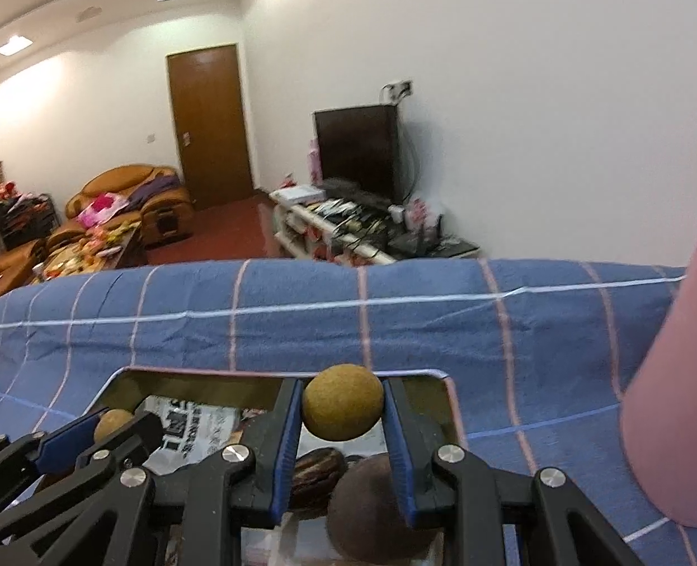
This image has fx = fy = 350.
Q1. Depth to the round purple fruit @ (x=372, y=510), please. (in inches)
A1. I'd say 4.0 inches.

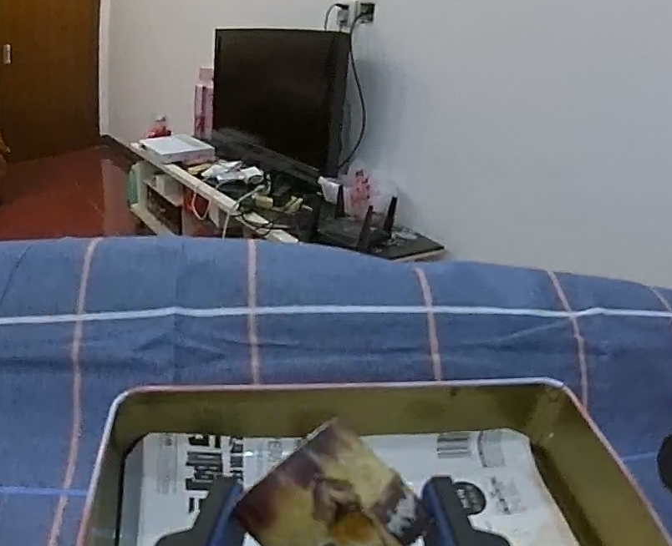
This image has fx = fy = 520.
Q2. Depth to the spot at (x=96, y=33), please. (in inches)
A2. I'd say 141.4 inches.

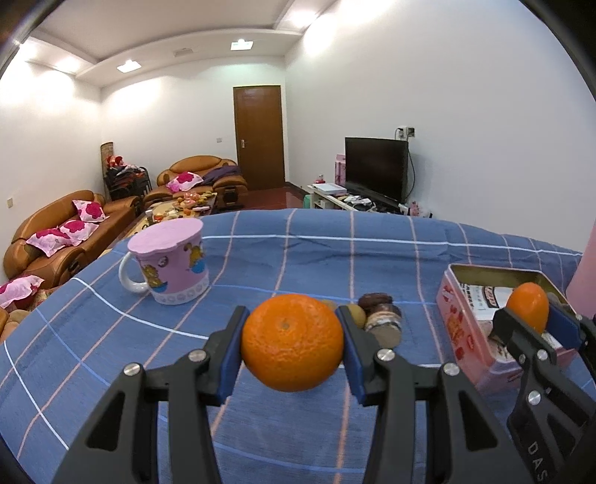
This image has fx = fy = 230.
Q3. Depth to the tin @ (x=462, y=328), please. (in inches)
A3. I'd say 6.3 inches.

